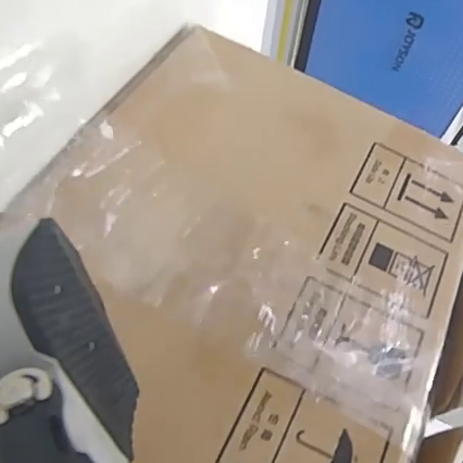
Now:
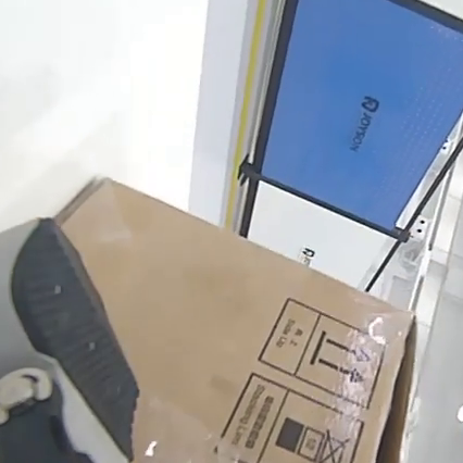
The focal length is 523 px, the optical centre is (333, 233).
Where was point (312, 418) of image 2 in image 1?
[401, 246]
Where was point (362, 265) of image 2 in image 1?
hidden
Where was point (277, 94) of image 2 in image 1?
[319, 9]
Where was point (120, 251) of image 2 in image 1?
[216, 90]
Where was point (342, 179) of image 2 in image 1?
[383, 102]
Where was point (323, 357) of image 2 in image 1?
[409, 195]
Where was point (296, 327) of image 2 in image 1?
[383, 168]
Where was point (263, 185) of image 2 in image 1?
hidden
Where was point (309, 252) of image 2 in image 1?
hidden
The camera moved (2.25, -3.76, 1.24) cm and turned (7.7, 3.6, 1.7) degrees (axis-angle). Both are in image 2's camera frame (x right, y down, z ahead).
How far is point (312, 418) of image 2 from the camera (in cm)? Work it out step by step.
Match in image 1: (401, 246)
Lens distortion: small
Corrected for the turn = (401, 246) rotated by (-7.7, -3.6, -1.7) degrees = (370, 315)
Parallax in y = 315 − 418 = -103 px
Pixels from centre = 315 − 233 = 82 px
Depth = (focal length × move down − pixels from centre × move ahead) / parallax = (523 × (-3.76) − 82 × 1.24) / (-103) = (-1966.48 − 101.68) / (-103) = -2068.16 / (-103) = 20.1 cm
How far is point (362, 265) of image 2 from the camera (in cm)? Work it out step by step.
Match in image 1: hidden, so can't triangulate
Estimated depth ≈ 360.9 cm
